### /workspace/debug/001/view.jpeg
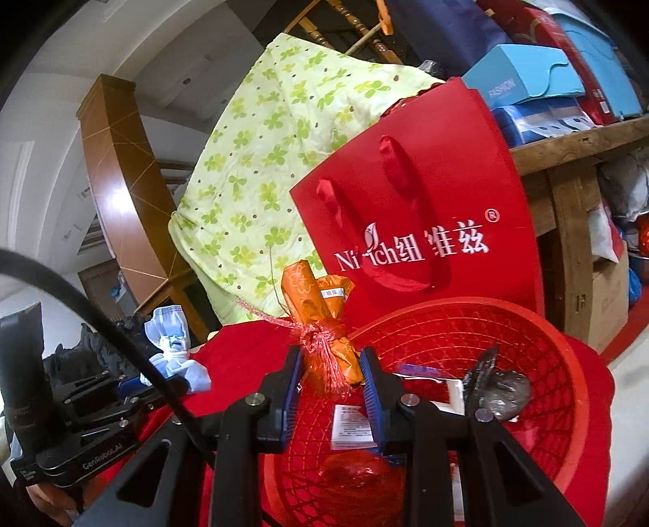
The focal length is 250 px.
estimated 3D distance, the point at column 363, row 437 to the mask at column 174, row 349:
0.171 m
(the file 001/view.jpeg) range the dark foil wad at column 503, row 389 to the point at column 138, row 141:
2.033 m
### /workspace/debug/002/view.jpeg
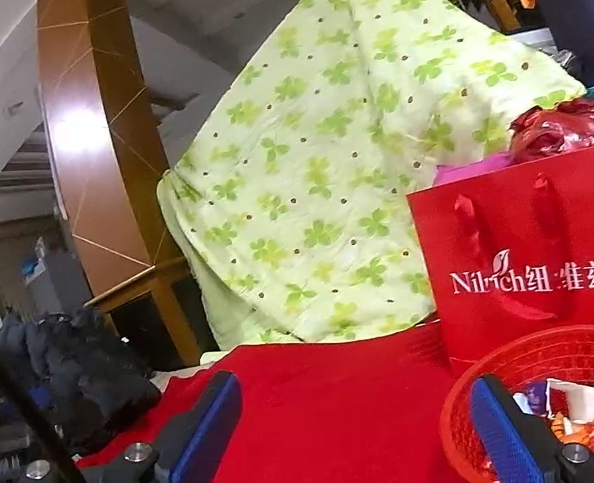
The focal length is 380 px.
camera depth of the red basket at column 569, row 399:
0.269 m
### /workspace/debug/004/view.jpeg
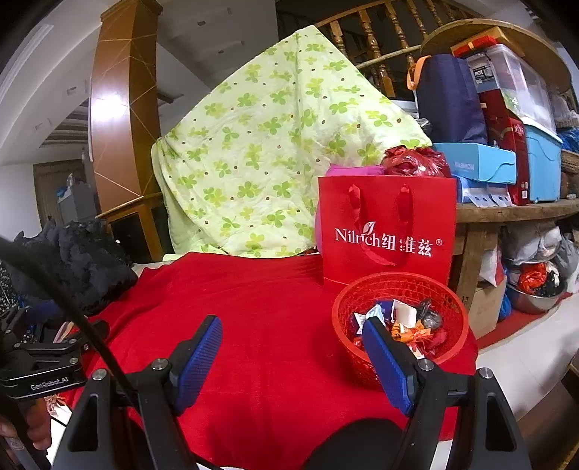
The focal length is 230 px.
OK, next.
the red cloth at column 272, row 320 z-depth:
0.572 m
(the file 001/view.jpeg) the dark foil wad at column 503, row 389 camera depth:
0.141 m
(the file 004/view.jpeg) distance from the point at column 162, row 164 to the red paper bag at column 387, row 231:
1.270 m
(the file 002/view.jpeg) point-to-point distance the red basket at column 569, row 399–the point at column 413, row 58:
0.927 m
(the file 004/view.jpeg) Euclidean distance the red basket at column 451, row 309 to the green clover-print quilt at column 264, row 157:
1.135 m
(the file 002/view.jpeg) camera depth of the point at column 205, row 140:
1.452 m
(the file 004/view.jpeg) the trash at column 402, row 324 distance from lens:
0.343 m
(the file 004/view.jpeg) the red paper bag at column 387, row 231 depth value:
0.488 m
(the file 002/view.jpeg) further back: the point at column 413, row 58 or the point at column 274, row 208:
The point at column 274, row 208
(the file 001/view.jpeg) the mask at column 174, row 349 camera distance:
0.173 m
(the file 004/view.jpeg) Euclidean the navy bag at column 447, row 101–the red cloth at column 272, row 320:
0.890 m
